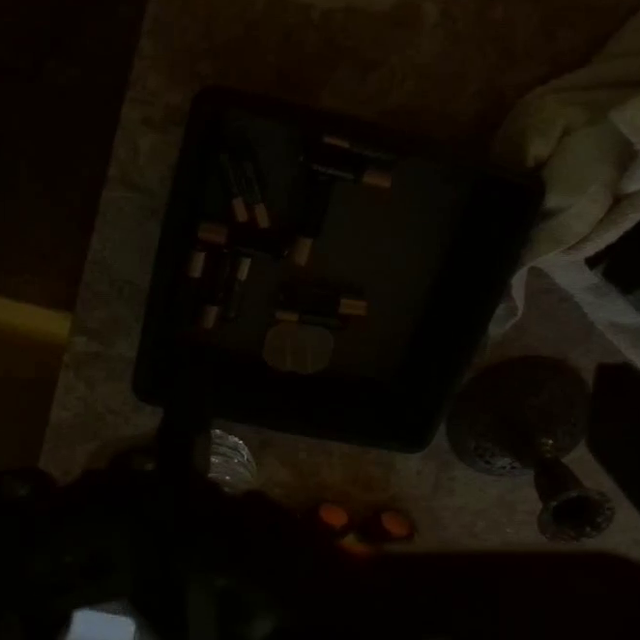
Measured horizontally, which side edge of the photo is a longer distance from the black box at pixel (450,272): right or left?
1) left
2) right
1
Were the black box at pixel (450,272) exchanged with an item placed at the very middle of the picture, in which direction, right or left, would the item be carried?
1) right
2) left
1
